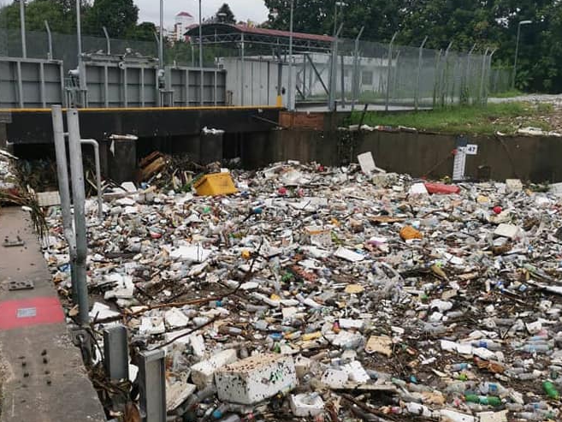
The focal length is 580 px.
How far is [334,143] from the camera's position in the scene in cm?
1447

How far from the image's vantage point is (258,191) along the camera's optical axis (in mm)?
12168

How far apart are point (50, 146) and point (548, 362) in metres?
10.6

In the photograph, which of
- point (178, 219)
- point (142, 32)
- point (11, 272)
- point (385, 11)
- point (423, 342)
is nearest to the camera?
point (11, 272)

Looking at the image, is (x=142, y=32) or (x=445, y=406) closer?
(x=445, y=406)

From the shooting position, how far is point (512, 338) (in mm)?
5438

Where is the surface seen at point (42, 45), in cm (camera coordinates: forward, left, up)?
(1420, 597, 413)

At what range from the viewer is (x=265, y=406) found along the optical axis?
4036mm

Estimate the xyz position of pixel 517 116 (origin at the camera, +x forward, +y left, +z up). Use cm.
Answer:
(1604, -629, 251)

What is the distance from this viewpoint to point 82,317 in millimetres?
3387

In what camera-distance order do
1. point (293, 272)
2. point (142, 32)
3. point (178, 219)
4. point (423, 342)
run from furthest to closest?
point (142, 32) > point (178, 219) > point (293, 272) > point (423, 342)

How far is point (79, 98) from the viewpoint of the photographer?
523 inches

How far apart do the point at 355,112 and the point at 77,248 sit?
1271 centimetres

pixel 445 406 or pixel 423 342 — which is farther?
pixel 423 342

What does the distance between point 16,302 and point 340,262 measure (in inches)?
183

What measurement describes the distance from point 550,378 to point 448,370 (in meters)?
0.76

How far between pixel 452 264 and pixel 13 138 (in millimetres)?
7954

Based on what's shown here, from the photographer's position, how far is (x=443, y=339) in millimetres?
5366

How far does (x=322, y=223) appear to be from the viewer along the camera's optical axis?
915 cm

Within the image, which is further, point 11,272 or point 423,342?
point 423,342

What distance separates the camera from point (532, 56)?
116ft

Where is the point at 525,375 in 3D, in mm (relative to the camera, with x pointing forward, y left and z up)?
(4699, -1922, -1296)

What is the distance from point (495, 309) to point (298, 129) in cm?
946
